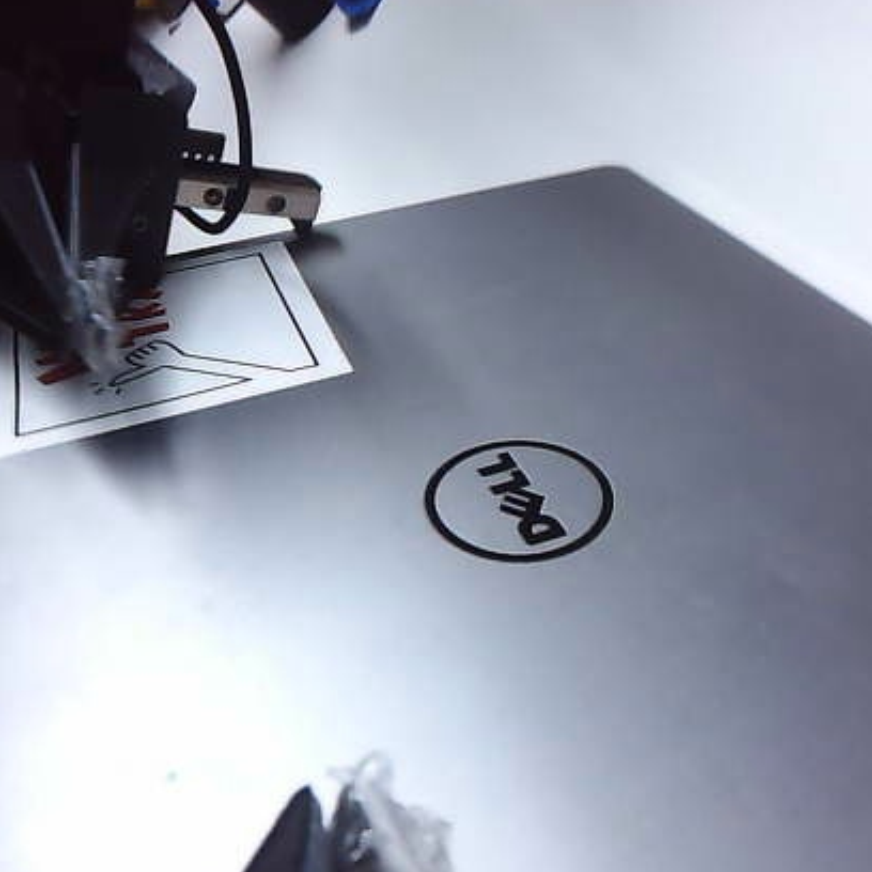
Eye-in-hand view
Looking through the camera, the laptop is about 20.5cm away.
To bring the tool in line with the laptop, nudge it right.
